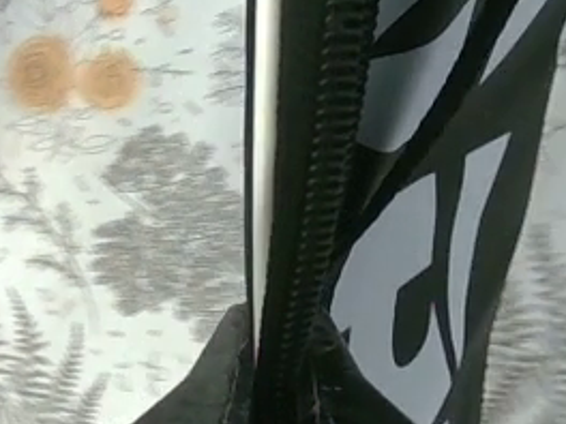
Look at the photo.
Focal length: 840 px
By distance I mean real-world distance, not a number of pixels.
The direct distance between the spot at pixel <138, 65> and the spot at pixel <189, 165> works out to 0.056 m.
From the spot at pixel <121, 37> to the spot at pixel <112, 264> it is 0.109 m.
From where the picture was taken, the spot at pixel <112, 264> is about 0.404 m away.
A string stretched from the spot at pixel <170, 369> to the spot at pixel <541, 172> would measure 0.189 m.
Seen from the camera, the spot at pixel <138, 65> lies at a depth of 0.399 m.
The spot at pixel <28, 285> appears at a camera distance of 0.421 m.
The spot at pixel <121, 37> sits deeper in the scene than the spot at pixel <541, 172>, by 0.068 m.
Relative to the camera, the spot at pixel <189, 165> sits at a depth of 0.390 m.
